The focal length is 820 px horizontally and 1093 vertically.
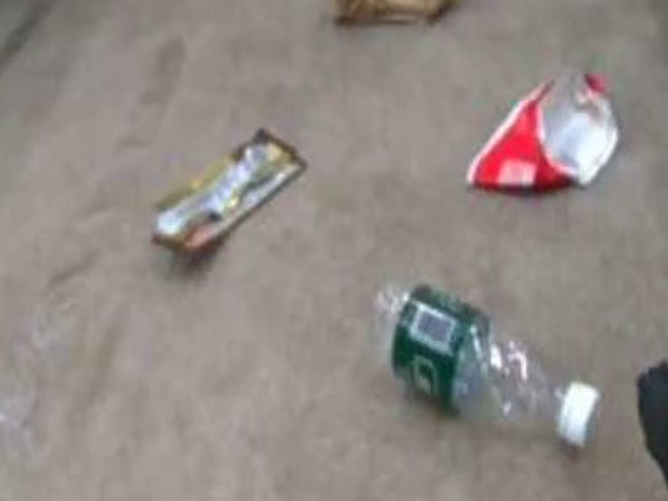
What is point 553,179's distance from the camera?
815mm

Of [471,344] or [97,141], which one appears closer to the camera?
[471,344]

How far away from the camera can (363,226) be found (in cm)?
83.1

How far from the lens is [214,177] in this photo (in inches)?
35.64

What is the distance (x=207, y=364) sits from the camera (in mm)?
724

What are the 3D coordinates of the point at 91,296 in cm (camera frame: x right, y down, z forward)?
(-25.2, 3.5, 82.2)

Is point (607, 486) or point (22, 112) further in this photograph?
point (22, 112)

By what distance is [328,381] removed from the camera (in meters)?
0.69

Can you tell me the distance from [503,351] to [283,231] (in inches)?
11.80

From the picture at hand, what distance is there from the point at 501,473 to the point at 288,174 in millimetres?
404

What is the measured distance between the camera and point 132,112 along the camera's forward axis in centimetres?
108.7

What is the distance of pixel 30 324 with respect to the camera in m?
0.81

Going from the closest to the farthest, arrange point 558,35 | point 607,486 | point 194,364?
point 607,486 → point 194,364 → point 558,35

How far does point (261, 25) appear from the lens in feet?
3.95

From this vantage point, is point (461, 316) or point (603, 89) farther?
point (603, 89)

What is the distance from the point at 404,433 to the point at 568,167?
0.976 feet

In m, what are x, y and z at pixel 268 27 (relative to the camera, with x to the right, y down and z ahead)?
(-0.098, -0.238, 1.201)

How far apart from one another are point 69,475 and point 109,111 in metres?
0.54

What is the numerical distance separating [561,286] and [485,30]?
0.42 meters

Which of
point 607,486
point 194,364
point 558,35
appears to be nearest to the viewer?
point 607,486

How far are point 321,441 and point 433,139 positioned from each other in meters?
0.36

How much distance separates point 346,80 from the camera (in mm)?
1050

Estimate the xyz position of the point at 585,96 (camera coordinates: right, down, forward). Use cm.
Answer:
(24.6, -11.2, 86.0)
